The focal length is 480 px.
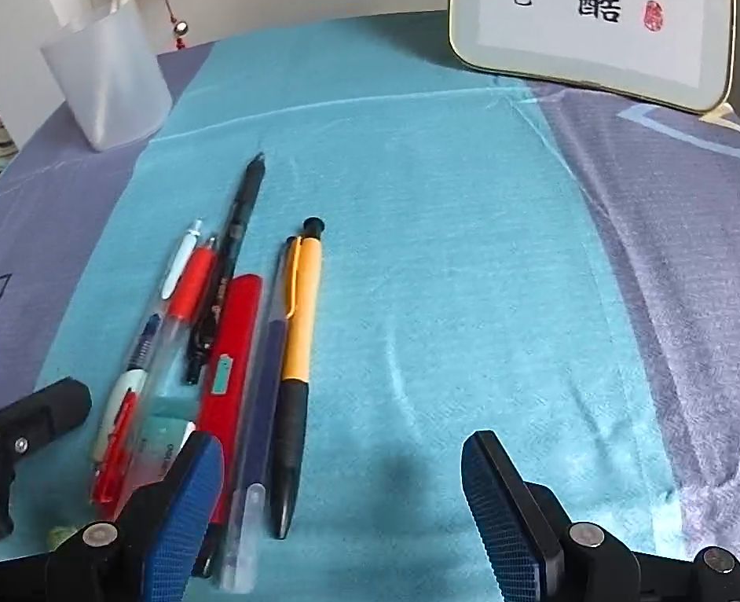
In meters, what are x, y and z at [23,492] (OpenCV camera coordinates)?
(-0.137, 0.076, 0.145)

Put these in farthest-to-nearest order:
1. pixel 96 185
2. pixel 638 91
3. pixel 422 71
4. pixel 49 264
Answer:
1. pixel 422 71
2. pixel 96 185
3. pixel 638 91
4. pixel 49 264

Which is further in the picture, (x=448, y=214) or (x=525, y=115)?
(x=525, y=115)

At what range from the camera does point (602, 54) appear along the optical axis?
9.97 inches

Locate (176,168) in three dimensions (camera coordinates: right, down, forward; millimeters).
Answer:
(-115, -80, 266)

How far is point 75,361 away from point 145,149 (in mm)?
167

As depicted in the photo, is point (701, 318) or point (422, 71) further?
point (422, 71)

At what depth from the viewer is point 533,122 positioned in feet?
0.809

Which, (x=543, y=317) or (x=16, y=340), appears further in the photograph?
(x=16, y=340)

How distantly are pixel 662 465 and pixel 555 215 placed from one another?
0.384ft

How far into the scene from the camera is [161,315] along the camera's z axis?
0.632ft

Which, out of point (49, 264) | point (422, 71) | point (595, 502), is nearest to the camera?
point (595, 502)

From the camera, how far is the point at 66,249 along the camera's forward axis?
0.777 ft

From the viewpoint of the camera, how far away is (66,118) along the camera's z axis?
0.363 meters

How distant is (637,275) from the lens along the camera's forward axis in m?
0.176

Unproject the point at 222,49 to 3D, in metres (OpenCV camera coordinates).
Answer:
(-0.133, -0.234, 0.390)

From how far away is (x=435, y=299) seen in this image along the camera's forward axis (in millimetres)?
183

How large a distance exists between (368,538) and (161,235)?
17.9 cm

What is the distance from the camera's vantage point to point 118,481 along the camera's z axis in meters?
0.139

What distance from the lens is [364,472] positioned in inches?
5.64

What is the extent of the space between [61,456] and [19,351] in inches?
2.91

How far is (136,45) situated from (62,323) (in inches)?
7.70

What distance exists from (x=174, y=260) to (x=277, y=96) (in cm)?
15.7
